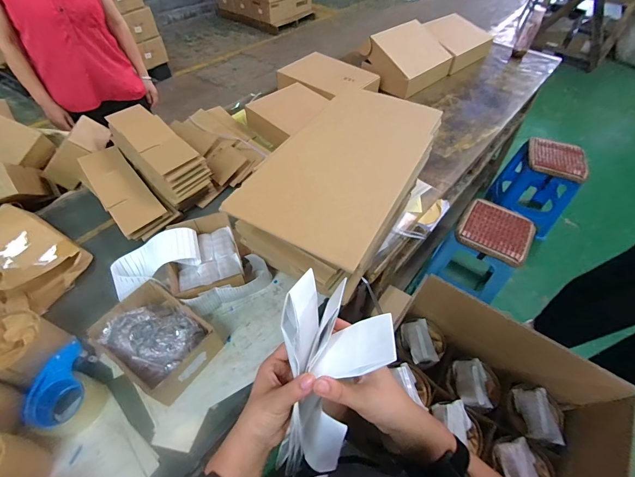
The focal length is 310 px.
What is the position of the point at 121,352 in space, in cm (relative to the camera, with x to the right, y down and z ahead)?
(-38.4, 22.4, 61.1)

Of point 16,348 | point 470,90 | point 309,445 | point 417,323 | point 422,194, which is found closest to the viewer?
point 309,445

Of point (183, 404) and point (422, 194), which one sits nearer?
point (183, 404)

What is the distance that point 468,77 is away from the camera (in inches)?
55.70

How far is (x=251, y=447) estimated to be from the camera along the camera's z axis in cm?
34.9

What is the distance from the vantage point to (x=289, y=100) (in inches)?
45.62

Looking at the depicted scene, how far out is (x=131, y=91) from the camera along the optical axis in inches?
52.86

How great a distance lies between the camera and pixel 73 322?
0.686 meters

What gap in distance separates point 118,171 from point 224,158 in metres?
0.292

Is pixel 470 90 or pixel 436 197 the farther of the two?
pixel 470 90

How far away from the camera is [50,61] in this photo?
1.170m

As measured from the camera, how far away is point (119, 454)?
0.553 metres

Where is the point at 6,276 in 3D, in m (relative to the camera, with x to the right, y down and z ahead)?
(-0.730, 0.089, 0.732)

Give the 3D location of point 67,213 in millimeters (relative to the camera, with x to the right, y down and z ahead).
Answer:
(-729, -74, 910)

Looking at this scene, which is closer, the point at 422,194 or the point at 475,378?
the point at 475,378

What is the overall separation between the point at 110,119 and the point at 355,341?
0.992m

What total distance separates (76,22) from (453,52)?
1.509 meters

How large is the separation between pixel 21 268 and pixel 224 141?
24.55 inches

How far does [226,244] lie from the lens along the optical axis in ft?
2.541

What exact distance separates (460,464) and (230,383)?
43.9cm

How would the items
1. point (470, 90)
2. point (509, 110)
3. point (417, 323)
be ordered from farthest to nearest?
point (470, 90)
point (509, 110)
point (417, 323)

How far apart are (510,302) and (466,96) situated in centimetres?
94.9

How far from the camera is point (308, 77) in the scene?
123.8cm
